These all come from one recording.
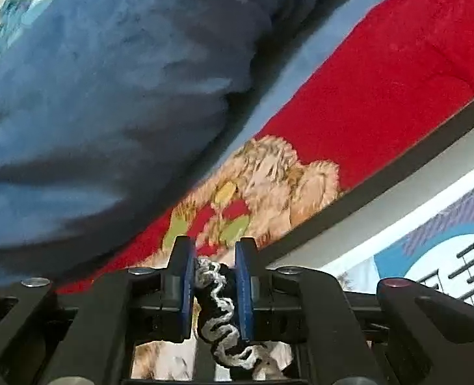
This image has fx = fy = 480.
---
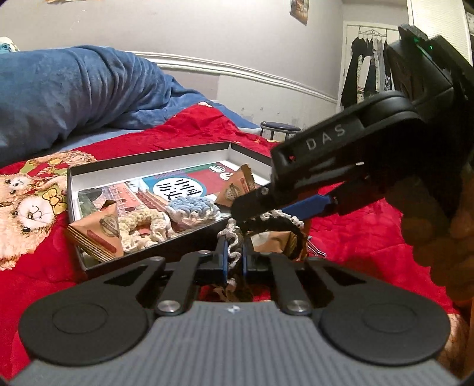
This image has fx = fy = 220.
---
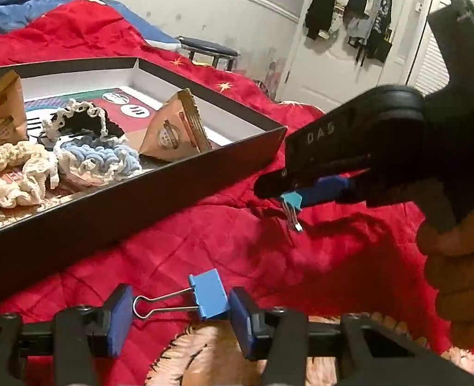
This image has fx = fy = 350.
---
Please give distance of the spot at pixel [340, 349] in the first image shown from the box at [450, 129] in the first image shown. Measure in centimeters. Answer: Roughly 22.0 cm in a straight line.
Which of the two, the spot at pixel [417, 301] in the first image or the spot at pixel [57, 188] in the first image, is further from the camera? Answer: The spot at pixel [57, 188] in the first image is the farther one.
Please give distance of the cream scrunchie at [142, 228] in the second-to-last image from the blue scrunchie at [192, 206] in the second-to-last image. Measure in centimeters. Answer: The distance is about 6.2 cm.
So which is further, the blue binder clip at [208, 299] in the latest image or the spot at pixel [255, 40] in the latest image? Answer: The spot at pixel [255, 40] in the latest image is farther.
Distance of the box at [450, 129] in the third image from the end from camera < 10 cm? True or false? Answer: false
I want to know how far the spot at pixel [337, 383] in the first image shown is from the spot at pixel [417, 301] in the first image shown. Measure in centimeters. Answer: approx 2.8 cm
